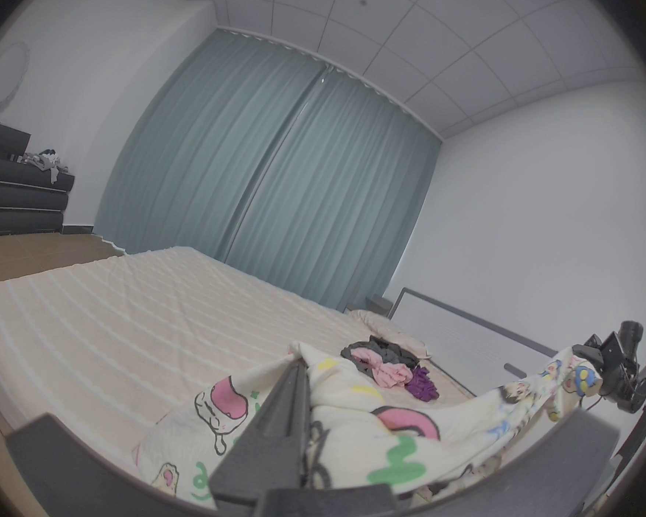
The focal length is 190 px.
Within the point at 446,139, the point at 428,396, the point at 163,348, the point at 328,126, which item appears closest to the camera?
the point at 163,348

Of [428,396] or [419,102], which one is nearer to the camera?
[428,396]

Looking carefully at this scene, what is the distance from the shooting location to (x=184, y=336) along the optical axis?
432 mm

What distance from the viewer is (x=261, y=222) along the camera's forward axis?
1.704 meters

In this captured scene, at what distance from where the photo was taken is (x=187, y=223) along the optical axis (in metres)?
1.502

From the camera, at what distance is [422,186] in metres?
2.155

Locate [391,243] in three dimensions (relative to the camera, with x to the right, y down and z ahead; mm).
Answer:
(778, -169, 2114)

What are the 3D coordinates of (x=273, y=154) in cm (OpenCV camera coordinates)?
(-46.4, -100.0, 165.7)

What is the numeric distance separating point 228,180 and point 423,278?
6.725ft

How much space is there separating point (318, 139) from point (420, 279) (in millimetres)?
1718

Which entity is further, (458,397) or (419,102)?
(419,102)

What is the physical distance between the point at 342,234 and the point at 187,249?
1.408 metres

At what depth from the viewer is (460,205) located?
1612 millimetres

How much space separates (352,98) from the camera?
1.811 m

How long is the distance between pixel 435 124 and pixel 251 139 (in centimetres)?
227.5

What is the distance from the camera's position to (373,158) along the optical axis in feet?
6.370

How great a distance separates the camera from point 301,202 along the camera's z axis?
1.784 m

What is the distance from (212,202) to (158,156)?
2.597 ft

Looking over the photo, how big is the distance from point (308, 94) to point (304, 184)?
1058 mm

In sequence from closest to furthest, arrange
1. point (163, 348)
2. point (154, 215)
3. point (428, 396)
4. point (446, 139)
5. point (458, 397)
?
point (163, 348), point (428, 396), point (458, 397), point (154, 215), point (446, 139)

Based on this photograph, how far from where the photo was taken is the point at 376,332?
53.73 inches

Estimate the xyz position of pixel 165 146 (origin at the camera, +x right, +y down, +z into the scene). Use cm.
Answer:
(-151.7, -111.4, 134.5)
